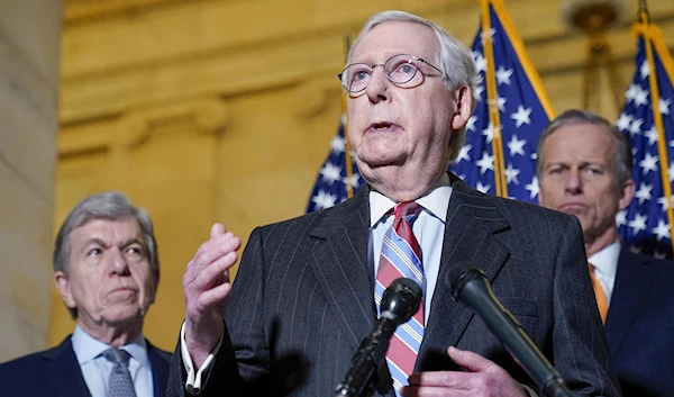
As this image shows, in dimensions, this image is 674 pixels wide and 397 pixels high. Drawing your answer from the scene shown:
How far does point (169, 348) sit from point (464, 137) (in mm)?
4054

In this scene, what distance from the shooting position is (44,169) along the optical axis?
5348mm

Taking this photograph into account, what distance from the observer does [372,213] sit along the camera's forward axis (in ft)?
9.89

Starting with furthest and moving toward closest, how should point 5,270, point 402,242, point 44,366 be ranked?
point 5,270
point 44,366
point 402,242

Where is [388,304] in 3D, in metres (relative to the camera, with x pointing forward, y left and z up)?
(2.36, -0.09, -0.19)

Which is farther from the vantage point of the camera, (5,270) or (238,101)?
(238,101)

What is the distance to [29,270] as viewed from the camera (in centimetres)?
517

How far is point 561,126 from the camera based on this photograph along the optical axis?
4883 millimetres

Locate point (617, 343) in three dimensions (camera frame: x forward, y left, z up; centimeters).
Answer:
(414, -90, -47)

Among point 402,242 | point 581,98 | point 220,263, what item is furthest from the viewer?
point 581,98

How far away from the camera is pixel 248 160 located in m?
7.17

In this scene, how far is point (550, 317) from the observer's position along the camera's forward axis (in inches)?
109

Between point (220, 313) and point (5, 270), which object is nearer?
point (220, 313)

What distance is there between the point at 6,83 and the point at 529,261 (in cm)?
304

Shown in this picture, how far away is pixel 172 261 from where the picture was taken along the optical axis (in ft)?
23.4

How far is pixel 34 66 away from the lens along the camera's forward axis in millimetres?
5418

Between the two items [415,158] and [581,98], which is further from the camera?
[581,98]

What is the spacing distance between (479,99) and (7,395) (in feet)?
8.54

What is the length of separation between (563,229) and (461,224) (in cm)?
23

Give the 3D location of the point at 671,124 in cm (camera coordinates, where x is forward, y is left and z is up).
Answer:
(569, -148, 33)

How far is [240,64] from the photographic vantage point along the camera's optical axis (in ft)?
24.1

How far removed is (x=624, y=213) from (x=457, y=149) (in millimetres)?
2426

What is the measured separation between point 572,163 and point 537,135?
899 millimetres
